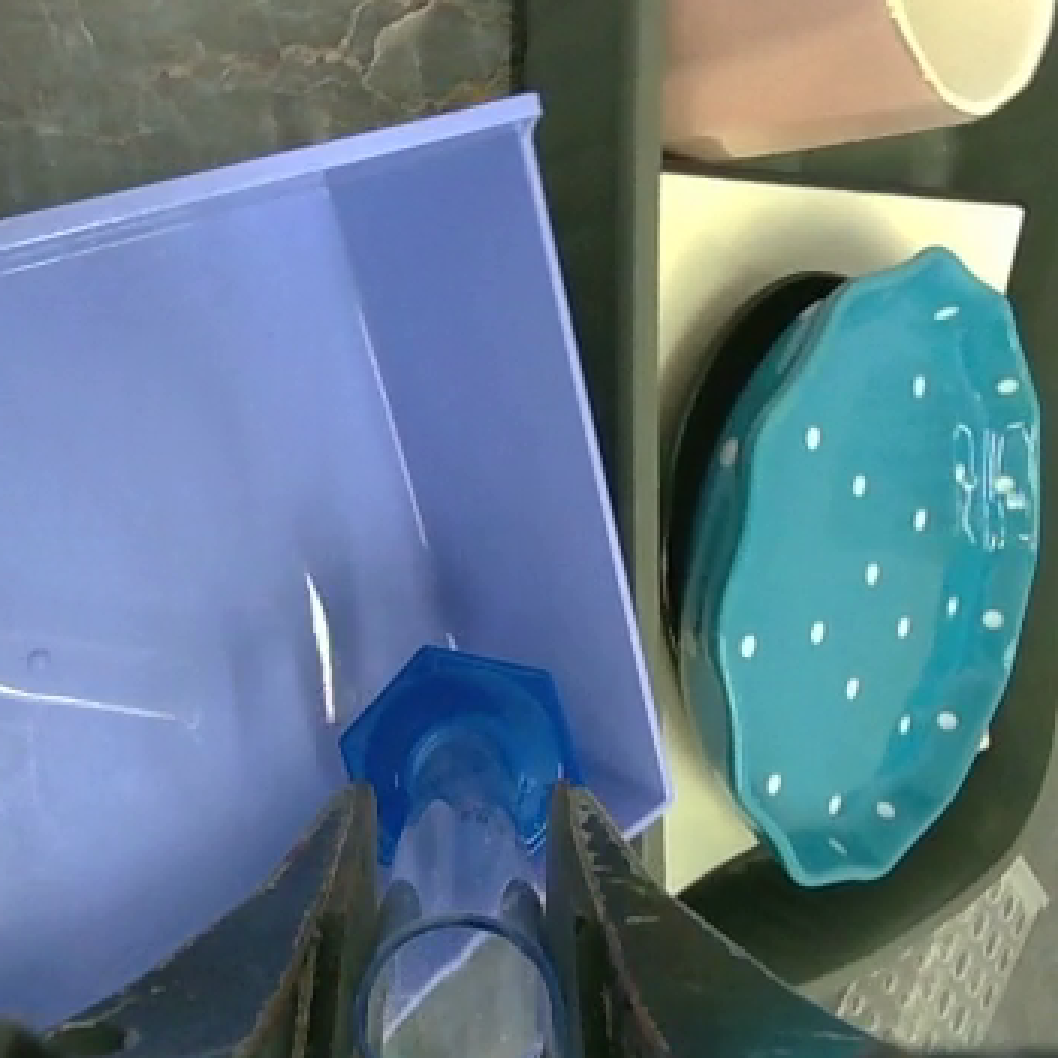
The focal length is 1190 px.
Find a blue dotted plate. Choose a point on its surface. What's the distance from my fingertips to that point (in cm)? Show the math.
Where the fingertips would meet: pixel (465, 809), depth: about 14.9 cm
Blue dotted plate: pixel (866, 519), depth: about 37.4 cm
Forward = object depth - fingertip depth = 37.4 - 14.9 = 22.5 cm
Right of the fingertips: about 12.5 cm
Down from the fingertips: about -6.3 cm
Distance = sqrt(forward^2 + right^2 + down^2) = sqrt(22.5^2 + 12.5^2 + (-6.3)^2) = 26.5 cm
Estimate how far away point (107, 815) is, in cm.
27.3
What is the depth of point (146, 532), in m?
0.27
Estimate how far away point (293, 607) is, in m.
0.30
